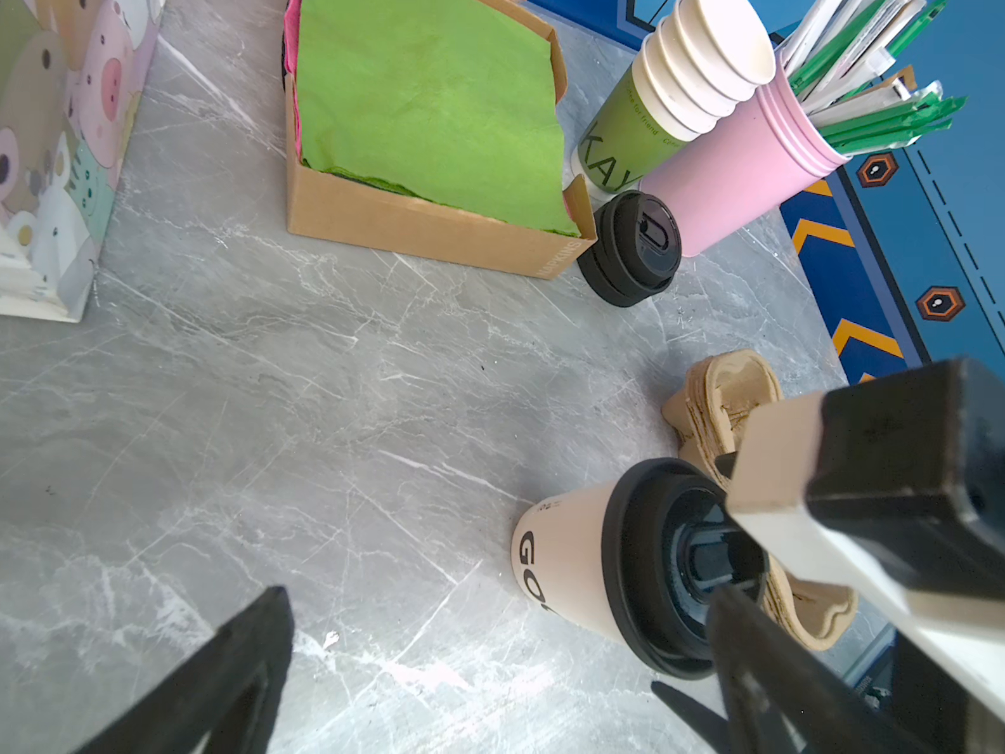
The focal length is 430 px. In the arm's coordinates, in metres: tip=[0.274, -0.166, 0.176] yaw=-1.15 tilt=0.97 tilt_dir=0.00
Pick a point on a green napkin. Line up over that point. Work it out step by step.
Green napkin: at (426, 86)
Going straight down, the gripper lands at: (349, 575)
Error right in the picture ≈ 0.004 m
Error up in the picture ≈ 0.288 m
Picture right, in the arm's axes = (cos(yaw), sin(yaw)) = (cos(-1.15), sin(-1.15)) = (0.408, -0.913)
Picture up, in the arm's axes = (-sin(yaw), cos(yaw)) = (0.913, 0.408)
Move = error right * picture right + error up * picture up = 0.004 * (0.408, -0.913) + 0.288 * (0.913, 0.408) = (0.265, 0.114) m
Goal = tip + move = (0.274, -0.166) + (0.265, 0.114) = (0.539, -0.052) m
Distance to move = sqrt(0.265^2 + 0.114^2) = 0.288 m
Lined up before the move (within 0.02 m)? 0.288 >= 0.02, so no
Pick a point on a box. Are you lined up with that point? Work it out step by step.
Box: at (346, 210)
Going straight down, the gripper lands at: (349, 575)
Error right in the picture ≈ -0.033 m
Error up in the picture ≈ 0.184 m
Picture right, in the arm's axes = (cos(yaw), sin(yaw)) = (cos(-1.15), sin(-1.15)) = (0.408, -0.913)
Picture up, in the arm's axes = (-sin(yaw), cos(yaw)) = (0.913, 0.408)
Move = error right * picture right + error up * picture up = -0.033 * (0.408, -0.913) + 0.184 * (0.913, 0.408) = (0.155, 0.105) m
Goal = tip + move = (0.274, -0.166) + (0.155, 0.105) = (0.429, -0.061) m
Distance to move = sqrt(0.155^2 + 0.105^2) = 0.187 m
Lined up (within 0.02 m)? 0.187 >= 0.02, so no
